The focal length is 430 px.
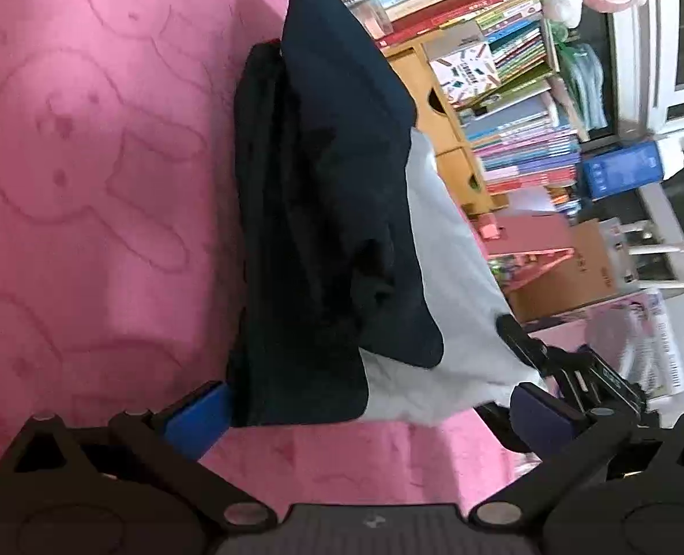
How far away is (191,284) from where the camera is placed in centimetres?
16.2

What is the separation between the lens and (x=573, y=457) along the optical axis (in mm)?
67

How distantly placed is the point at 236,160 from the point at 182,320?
94 millimetres

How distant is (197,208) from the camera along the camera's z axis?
0.583 ft

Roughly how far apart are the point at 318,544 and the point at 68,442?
0.187ft

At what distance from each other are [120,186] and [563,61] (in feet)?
2.657

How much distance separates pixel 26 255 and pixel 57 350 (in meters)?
0.028

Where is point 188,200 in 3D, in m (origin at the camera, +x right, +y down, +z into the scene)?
(-0.065, -0.033, 0.173)

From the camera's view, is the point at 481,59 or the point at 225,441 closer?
the point at 225,441

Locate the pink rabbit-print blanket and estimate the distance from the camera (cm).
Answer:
(59, 170), 11.5 cm

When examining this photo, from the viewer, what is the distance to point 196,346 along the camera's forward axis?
0.155 m

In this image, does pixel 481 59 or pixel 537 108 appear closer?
pixel 481 59

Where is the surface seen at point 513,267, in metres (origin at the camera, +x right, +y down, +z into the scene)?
(0.359, -0.022, 0.858)

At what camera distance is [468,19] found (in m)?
0.543

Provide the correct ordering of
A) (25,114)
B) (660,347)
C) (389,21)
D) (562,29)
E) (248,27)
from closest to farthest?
(25,114) < (248,27) < (389,21) < (562,29) < (660,347)

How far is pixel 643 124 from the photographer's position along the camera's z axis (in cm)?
85.5

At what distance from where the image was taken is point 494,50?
24.02 inches

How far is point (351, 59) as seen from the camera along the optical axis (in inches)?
8.14
